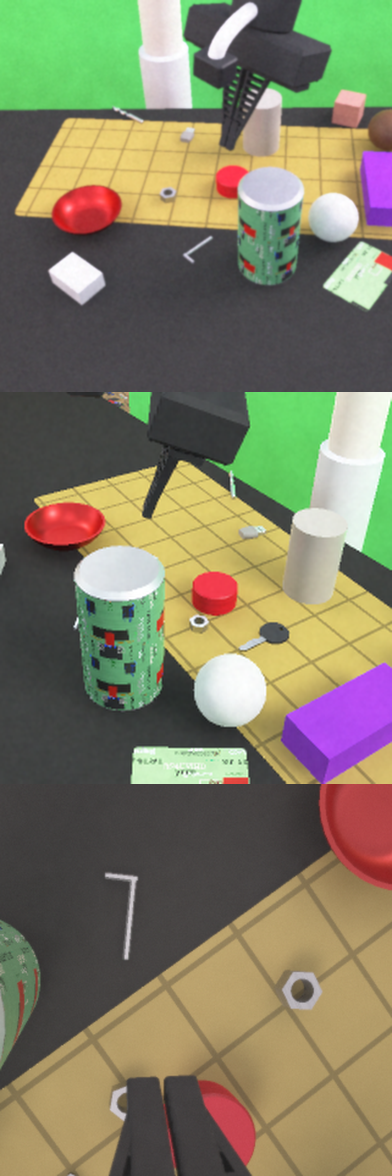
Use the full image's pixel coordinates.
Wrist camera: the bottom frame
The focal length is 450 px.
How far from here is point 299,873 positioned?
25.3cm

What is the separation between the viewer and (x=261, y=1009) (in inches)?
10.03

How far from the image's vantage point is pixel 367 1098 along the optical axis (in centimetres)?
27.6

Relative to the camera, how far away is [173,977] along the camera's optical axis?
240 millimetres

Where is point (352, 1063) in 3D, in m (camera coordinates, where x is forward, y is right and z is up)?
(0.272, 0.084, -0.044)

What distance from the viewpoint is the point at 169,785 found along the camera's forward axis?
0.752ft

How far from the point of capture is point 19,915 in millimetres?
216

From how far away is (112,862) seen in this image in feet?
0.74

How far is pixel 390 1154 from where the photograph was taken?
0.928 feet
